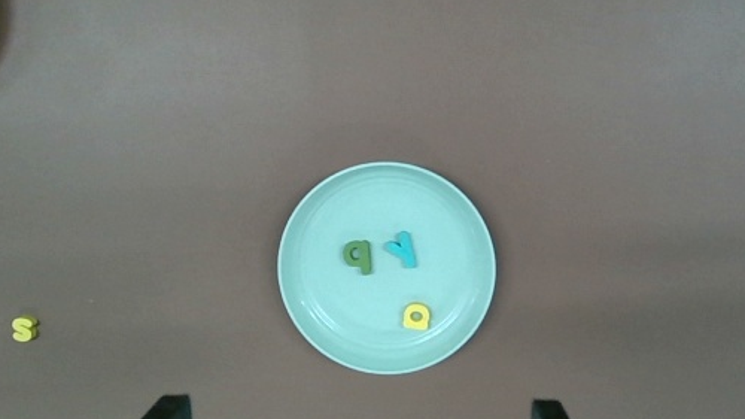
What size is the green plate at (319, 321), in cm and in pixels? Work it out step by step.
True size: about 20.1 cm
Edges: (277, 269), (496, 269)
Apparent size = 496 - 277 = 219 px
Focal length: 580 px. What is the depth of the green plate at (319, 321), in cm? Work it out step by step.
Depth = focal length * true size / apparent size = 580 * 20.1 / 219 = 53.2 cm
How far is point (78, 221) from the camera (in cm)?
55.7
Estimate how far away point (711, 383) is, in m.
0.556
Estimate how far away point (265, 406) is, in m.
0.577
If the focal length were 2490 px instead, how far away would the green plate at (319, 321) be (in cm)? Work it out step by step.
Depth = focal length * true size / apparent size = 2490 * 20.1 / 219 = 228.5 cm
